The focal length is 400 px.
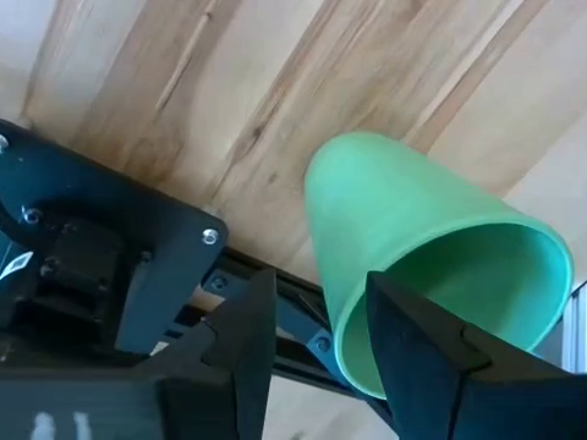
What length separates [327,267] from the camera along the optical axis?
0.480ft

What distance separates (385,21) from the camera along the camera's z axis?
20.8 centimetres

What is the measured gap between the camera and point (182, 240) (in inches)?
8.37

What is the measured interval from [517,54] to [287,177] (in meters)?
0.155

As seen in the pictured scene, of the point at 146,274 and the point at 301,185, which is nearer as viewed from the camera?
the point at 146,274

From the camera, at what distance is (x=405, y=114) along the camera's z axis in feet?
0.778

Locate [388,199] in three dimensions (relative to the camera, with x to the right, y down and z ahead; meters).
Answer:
(0.033, -0.007, 0.139)

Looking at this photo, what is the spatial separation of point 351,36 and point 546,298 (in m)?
0.154

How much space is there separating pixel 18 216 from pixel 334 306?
160mm

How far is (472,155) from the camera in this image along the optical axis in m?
0.263

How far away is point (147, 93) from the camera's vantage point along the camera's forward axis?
0.654 feet

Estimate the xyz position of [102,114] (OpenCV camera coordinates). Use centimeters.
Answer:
(-9.7, -5.3, 19.9)

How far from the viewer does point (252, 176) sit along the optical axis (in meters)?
0.234

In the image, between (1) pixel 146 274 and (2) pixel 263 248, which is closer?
(1) pixel 146 274

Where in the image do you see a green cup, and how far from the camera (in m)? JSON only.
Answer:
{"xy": [434, 275], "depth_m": 0.170}

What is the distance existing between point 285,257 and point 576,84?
0.719 ft

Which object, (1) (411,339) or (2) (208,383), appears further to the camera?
(1) (411,339)

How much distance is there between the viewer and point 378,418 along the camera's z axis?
37.3 centimetres
